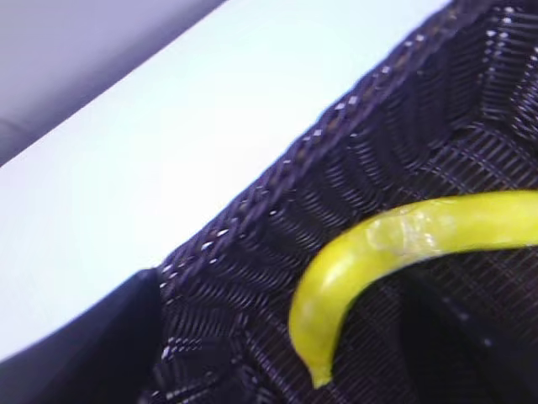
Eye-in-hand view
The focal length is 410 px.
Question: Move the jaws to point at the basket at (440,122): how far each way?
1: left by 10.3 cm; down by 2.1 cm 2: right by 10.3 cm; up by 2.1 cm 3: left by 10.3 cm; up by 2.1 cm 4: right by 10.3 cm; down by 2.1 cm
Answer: 2

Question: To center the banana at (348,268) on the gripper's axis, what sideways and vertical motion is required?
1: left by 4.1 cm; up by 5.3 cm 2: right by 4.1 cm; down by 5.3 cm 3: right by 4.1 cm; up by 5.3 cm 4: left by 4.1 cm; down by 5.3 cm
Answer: 2

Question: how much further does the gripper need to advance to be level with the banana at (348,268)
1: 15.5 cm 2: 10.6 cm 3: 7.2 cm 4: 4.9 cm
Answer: 2

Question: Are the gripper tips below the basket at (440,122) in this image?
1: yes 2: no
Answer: 1

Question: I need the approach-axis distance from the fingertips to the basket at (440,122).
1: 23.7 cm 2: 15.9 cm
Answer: 2

